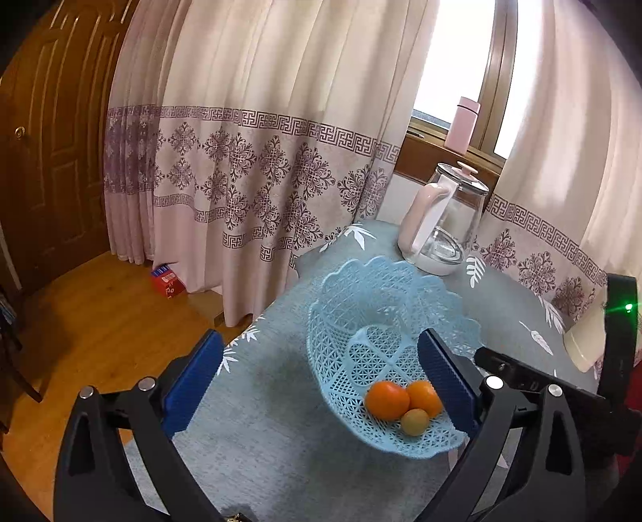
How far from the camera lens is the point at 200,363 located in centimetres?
8.4

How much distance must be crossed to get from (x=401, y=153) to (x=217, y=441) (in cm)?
68.3

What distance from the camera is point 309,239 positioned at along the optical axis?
0.730 metres

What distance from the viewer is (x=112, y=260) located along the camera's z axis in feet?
3.829

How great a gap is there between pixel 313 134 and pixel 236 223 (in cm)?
36.8

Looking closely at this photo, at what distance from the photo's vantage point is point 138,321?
93.9 centimetres

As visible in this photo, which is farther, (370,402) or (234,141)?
(234,141)

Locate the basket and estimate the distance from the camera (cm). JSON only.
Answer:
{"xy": [361, 305], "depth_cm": 28.6}

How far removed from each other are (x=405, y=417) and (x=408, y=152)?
605 mm

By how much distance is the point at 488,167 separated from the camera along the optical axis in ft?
1.691

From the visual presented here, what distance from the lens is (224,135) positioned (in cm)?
75.2

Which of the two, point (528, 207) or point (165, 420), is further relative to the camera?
point (528, 207)

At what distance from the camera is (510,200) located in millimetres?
442

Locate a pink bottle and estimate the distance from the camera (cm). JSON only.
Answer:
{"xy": [464, 125], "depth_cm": 48.9}

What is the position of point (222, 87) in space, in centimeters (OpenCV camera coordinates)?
(-32.9, -60.1, 63.9)

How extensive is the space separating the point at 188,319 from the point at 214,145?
787mm

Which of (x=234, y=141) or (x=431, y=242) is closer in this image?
(x=431, y=242)

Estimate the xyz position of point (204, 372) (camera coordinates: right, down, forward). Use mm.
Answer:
(-47, 44, 86)

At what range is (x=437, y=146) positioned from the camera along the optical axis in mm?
537

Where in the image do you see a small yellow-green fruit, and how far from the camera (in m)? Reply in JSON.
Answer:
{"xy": [415, 421], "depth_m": 0.169}
